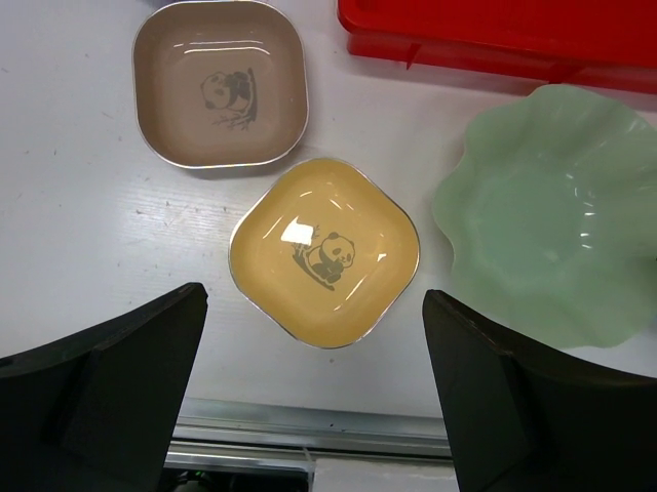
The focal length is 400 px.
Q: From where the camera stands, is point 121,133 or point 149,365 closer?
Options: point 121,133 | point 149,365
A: point 149,365
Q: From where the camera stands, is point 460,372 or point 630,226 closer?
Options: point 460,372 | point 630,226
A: point 460,372
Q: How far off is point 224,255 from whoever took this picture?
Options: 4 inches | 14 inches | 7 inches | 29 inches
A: 14 inches
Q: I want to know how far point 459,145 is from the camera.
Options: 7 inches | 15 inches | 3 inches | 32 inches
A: 15 inches
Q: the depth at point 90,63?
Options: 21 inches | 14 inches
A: 14 inches
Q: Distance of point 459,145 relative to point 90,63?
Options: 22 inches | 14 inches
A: 14 inches
